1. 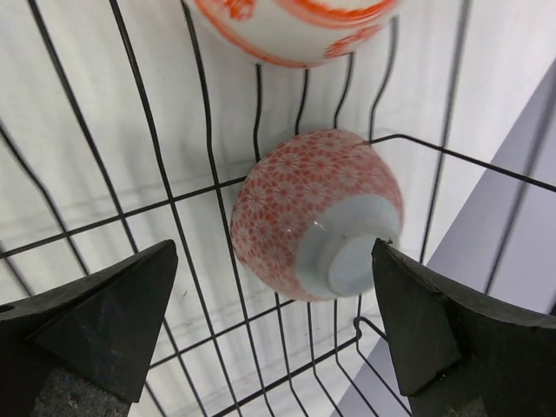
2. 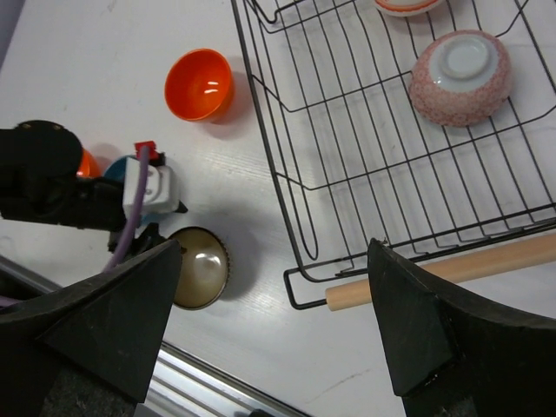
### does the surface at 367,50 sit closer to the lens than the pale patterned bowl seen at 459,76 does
Nope.

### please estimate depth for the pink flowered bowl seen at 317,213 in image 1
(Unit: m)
Approximately 0.171 m.

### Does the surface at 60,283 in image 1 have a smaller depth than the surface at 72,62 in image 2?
Yep.

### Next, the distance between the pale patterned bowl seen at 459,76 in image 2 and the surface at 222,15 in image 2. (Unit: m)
Approximately 0.398 m.

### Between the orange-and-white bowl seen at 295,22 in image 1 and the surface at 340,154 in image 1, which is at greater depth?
The surface at 340,154 in image 1.

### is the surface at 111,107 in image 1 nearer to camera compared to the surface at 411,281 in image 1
Nope.

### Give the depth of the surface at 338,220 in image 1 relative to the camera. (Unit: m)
Approximately 0.173 m.

